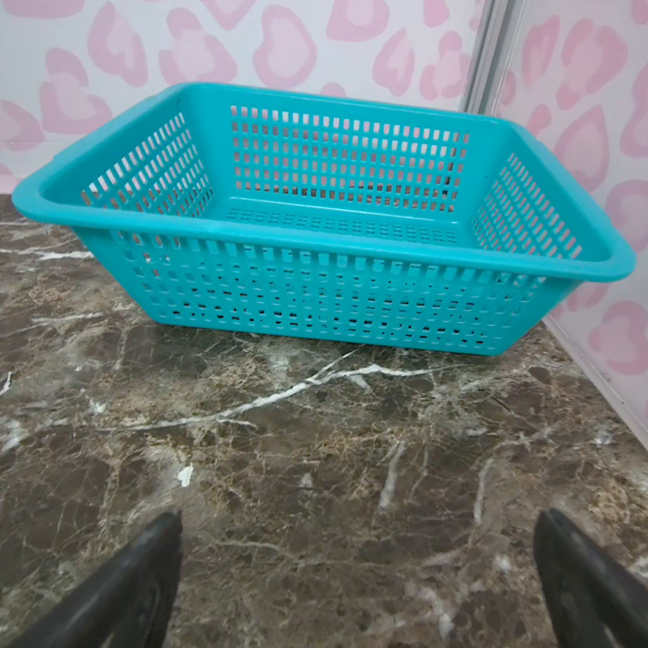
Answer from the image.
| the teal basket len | 345mm |
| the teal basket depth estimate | 407mm |
